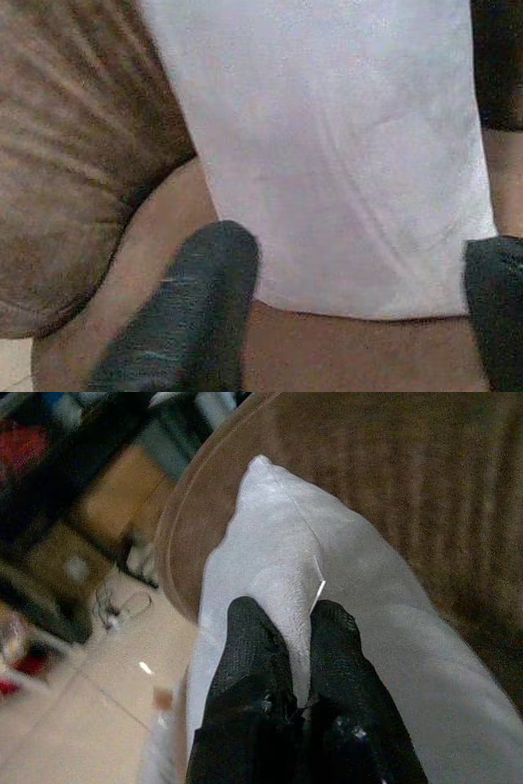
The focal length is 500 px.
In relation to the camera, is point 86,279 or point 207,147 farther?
point 86,279

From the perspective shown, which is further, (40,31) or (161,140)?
(161,140)

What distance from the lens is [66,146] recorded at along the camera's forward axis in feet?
2.02

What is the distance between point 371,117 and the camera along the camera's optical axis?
0.32 metres

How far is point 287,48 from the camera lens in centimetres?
30.8

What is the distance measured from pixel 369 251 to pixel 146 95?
39.6cm

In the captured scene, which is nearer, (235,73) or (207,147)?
(235,73)

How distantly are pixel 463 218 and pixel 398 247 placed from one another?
5.4 centimetres

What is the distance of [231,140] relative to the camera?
1.173 ft

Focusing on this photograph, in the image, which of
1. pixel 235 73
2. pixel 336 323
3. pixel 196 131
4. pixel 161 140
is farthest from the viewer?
pixel 161 140

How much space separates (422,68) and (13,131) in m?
0.46

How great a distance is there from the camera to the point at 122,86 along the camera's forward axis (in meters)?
0.63

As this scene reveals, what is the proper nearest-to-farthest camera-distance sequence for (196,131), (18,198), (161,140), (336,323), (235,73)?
(235,73) < (196,131) < (336,323) < (18,198) < (161,140)

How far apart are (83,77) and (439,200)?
45.3 cm

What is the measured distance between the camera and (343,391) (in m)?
0.44

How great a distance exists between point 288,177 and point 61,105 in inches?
14.88

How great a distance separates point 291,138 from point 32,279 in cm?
39.6

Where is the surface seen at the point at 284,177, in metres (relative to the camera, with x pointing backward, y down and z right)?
(-0.347, -0.013, 0.017)

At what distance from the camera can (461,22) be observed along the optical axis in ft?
1.08

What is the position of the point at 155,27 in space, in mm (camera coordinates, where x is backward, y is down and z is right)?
(-347, -114, -71)

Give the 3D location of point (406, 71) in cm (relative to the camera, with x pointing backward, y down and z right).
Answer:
(-31.6, -8.1, 9.4)

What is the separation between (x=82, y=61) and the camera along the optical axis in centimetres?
61.0

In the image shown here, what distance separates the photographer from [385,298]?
1.295 ft
